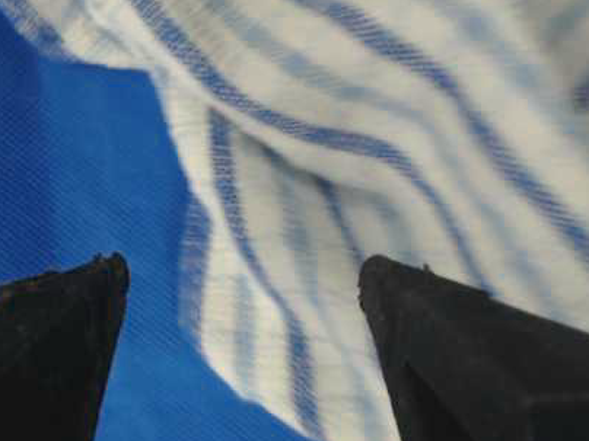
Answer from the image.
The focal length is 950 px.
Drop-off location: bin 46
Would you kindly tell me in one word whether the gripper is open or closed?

Open

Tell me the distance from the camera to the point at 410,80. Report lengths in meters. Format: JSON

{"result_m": 0.214}

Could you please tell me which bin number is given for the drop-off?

Bin 46

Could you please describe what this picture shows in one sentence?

A crumpled piece of striped cloth lies on a blue surface, with two dark gripper fingers reaching in from the bottom of the view.

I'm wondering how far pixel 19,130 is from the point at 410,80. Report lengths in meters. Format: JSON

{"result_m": 0.093}

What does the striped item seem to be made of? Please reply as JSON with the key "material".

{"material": "fabric"}

